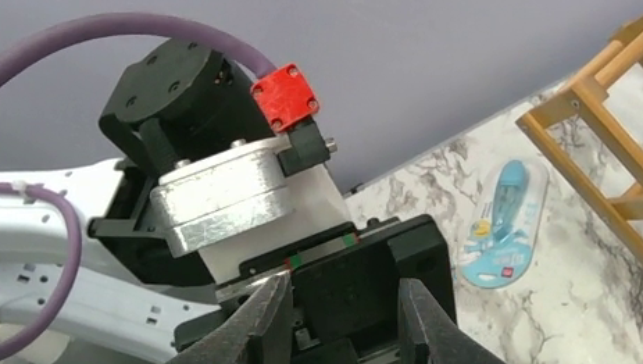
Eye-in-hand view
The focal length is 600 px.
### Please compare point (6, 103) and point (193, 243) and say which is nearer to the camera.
point (193, 243)

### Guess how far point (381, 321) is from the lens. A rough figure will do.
10 inches

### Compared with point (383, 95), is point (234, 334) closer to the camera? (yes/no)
yes

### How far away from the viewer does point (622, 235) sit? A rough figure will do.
19 inches

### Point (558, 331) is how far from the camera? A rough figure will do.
21 inches

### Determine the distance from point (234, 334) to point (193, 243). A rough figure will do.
4 inches

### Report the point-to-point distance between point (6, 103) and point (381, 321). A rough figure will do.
22 inches

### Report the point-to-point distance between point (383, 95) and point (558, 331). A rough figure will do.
14 inches

